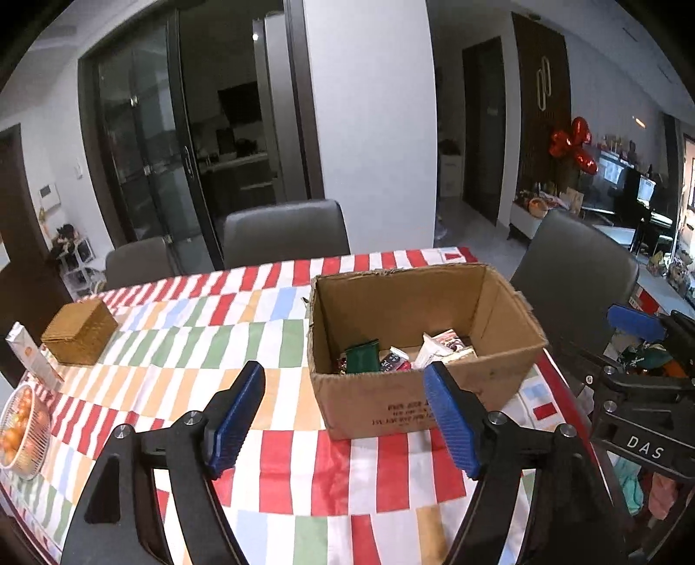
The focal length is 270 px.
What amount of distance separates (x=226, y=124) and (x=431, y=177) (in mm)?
2605

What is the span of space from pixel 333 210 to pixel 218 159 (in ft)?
9.53

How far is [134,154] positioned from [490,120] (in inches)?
124.93

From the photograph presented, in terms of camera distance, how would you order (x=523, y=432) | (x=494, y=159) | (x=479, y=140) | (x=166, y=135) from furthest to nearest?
(x=479, y=140)
(x=494, y=159)
(x=166, y=135)
(x=523, y=432)

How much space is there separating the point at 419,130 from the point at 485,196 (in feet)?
6.52

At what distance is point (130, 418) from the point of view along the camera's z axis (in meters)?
0.31

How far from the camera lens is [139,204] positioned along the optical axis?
4.311 ft

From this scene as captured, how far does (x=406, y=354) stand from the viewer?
36.1 centimetres

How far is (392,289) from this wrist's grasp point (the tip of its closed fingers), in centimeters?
21.0

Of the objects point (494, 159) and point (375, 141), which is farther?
point (494, 159)

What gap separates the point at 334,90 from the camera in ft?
3.14

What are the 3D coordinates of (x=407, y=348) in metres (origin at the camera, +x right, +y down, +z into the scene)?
(0.097, 0.080, 0.395)

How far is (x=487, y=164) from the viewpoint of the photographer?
239.4cm

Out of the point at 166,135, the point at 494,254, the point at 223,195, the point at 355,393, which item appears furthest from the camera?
the point at 223,195

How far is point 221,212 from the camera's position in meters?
3.15

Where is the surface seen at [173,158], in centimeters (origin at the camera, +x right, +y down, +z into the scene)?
(-100.0, -80.3, 117.6)

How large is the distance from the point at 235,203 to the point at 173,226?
1829mm

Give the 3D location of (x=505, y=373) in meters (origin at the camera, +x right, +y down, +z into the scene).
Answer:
(0.157, 0.076, 0.218)

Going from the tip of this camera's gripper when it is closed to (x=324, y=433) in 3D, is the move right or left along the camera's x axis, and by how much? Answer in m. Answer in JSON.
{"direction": "left", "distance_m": 0.024}

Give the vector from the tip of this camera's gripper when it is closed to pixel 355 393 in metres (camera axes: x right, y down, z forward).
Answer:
(0.010, 0.049, 0.087)

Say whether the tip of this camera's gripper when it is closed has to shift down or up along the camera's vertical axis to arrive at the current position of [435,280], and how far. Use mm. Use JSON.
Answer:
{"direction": "up", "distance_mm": 53}

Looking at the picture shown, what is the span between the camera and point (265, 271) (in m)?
0.63

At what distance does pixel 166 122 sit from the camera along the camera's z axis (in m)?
1.03

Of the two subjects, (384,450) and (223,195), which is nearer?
(384,450)

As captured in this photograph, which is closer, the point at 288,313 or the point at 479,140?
the point at 288,313

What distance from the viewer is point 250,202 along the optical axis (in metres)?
3.11

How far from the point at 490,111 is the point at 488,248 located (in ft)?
5.09
